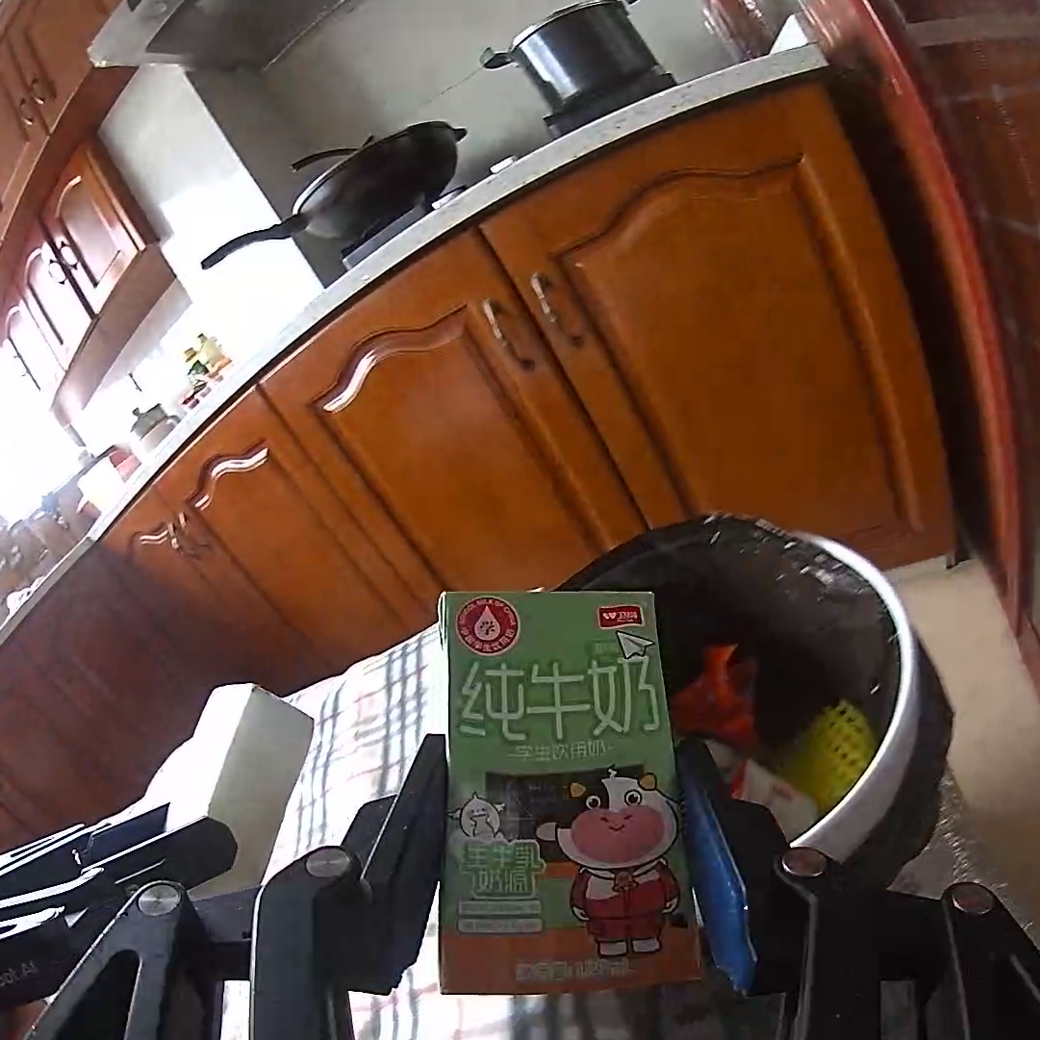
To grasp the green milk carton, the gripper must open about four centimetres.
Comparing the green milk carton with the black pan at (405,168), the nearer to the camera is the green milk carton.
